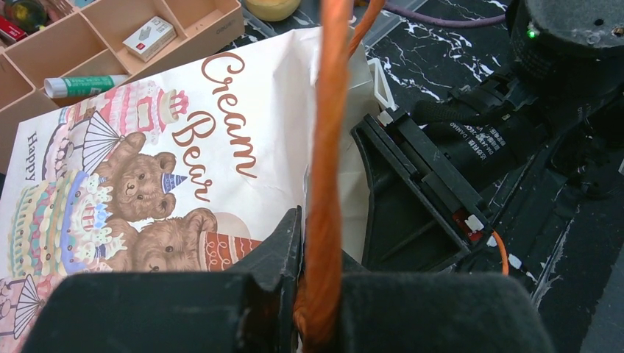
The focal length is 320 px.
A ruler laid along the small white box seen at [154, 34] would read about 0.06 m.
To fit around the small white box seen at [154, 34], the fingers should spread 0.03 m.
From where the picture was taken, the small white box seen at [154, 34] is about 0.38 m away.
The depth of the paper bag seen at [157, 174] is 0.19 m.
